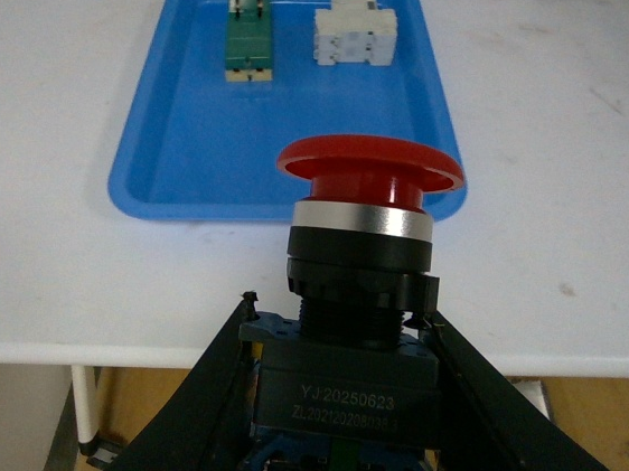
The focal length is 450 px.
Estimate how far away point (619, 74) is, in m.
0.443
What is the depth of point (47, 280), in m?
0.309
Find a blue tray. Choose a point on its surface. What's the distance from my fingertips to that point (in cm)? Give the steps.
Where the fingertips would meet: pixel (330, 303), depth ≈ 10.2 cm
Blue tray: pixel (176, 158), depth ≈ 37.2 cm
Ahead = object depth − fingertip depth = 37.2 − 10.2 = 27.0 cm
Right of the fingertips ≈ -10.5 cm
Down from the fingertips ≈ -6.4 cm
Distance = √(ahead² + right² + down²) = √(27.0² + (-10.5)² + (-6.4)²) = 29.7 cm
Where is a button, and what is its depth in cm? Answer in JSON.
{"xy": [365, 214], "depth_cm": 7.9}
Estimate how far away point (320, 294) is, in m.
0.080
